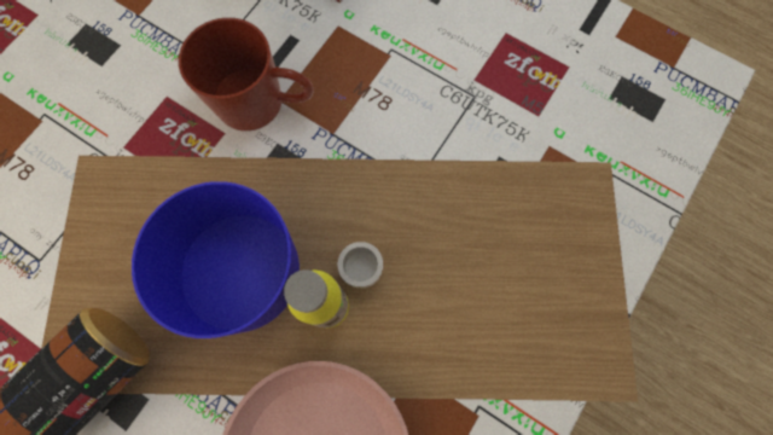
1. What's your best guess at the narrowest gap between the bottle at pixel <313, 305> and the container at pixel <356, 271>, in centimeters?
0.8cm.
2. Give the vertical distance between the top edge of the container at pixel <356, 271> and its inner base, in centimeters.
2.1cm.
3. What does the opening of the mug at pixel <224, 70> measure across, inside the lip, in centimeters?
8.2cm.
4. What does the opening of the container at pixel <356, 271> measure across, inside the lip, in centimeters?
3.4cm.
